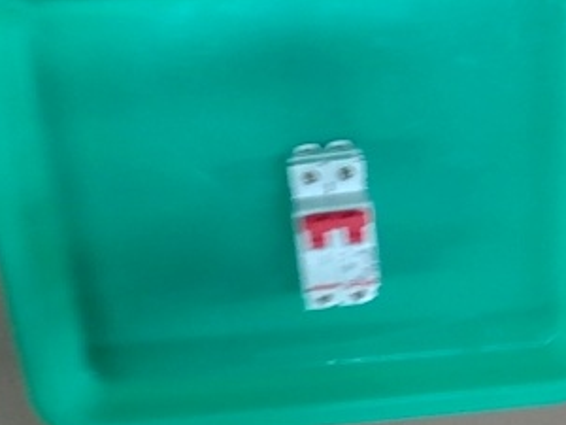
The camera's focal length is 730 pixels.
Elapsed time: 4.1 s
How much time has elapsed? 4.1 s
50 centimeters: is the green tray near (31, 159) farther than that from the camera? no
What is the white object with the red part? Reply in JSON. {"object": "circuit breaker"}
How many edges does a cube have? 12 edges
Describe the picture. A white circuit breaker with a red switch lies in a green tray, seen slightly blurred from above.
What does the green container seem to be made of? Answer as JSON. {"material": "plastic"}
